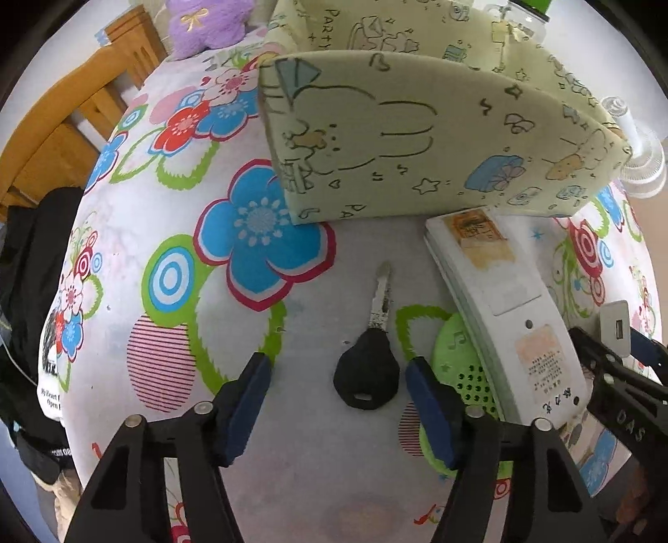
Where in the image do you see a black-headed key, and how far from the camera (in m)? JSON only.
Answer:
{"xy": [368, 376], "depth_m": 0.115}

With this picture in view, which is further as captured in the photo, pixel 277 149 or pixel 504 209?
pixel 504 209

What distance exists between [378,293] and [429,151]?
73mm

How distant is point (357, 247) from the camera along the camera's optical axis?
13.5cm

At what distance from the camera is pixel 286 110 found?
0.06 m

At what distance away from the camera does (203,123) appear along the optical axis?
163 mm

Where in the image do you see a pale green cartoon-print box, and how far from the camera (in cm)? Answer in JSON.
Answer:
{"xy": [417, 138], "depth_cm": 7.4}

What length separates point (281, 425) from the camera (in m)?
0.12

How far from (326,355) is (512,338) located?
0.284 ft

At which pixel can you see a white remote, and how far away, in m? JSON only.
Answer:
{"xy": [509, 313], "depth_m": 0.094}

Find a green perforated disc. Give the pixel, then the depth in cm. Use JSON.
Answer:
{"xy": [464, 363], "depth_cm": 11.0}

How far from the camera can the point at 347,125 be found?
0.07 metres

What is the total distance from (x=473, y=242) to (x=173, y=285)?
0.546ft

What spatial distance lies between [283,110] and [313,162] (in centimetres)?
2.6

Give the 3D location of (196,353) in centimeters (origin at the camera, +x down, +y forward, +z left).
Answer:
(3.4, 12.2, 7.7)

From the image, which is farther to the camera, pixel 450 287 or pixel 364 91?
pixel 450 287

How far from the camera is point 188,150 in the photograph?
15.5cm

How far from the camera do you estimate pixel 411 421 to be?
11.5 centimetres

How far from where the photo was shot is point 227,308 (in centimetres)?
12.8

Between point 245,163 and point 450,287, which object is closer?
point 450,287

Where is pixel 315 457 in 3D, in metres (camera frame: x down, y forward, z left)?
(0.084, 0.111, 0.011)
